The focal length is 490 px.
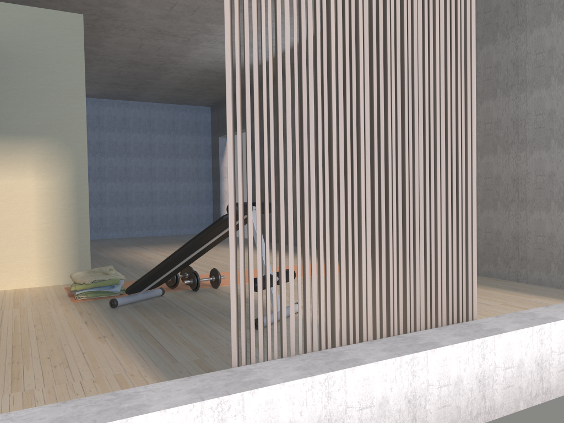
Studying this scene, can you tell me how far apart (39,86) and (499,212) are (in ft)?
14.1

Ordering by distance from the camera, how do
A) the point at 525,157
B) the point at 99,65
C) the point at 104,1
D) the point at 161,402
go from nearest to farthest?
the point at 161,402 < the point at 525,157 < the point at 104,1 < the point at 99,65

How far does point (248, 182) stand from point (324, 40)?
562 mm

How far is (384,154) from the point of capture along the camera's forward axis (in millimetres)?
1782

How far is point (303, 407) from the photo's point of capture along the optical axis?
1.39m

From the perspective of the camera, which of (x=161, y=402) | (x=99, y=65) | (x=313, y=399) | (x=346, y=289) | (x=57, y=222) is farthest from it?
(x=99, y=65)

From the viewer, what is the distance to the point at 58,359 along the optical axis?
94.2 inches

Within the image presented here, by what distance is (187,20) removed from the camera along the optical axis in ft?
17.9

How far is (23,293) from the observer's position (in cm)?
414

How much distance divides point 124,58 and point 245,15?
5.99 metres

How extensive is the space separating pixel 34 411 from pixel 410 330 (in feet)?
4.25

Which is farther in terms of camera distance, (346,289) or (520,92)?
(520,92)

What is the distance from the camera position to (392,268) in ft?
6.00

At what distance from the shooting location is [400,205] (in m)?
1.83

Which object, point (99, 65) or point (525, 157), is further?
point (99, 65)

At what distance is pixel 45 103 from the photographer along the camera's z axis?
14.5ft

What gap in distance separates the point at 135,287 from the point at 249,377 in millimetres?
2283

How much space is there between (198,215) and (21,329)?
7.68 m

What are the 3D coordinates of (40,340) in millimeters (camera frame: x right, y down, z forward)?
(-1354, 721, 2739)

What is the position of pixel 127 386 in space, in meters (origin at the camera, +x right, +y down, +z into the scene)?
(-0.65, 0.73, 2.04)

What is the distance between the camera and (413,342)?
171 centimetres

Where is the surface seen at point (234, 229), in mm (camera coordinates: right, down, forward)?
(-147, 55, 1510)

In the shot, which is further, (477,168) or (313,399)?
(477,168)
